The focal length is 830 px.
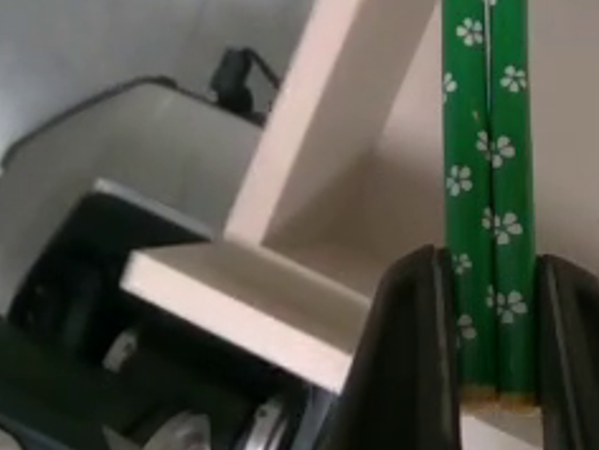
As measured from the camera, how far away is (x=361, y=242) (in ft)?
1.628

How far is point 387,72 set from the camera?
439 mm

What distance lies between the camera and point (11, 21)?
3.155 ft

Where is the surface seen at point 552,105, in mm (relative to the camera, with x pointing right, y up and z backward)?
(142, 67, -456)

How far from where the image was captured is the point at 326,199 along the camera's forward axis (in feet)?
1.436

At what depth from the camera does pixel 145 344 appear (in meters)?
0.716

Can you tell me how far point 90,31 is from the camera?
933mm

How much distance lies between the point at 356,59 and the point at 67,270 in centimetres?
41.3

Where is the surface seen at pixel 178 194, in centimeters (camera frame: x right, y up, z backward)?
(-8.9, 2.2, -66.6)

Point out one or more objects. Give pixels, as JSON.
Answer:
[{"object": "chopsticks", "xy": [486, 128]}]

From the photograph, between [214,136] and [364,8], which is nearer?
[364,8]

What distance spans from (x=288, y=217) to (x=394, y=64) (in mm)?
114

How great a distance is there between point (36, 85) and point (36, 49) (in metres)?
0.037

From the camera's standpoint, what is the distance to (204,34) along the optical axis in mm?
891

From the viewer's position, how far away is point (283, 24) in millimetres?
862

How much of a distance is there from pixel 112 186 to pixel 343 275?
34.1 centimetres
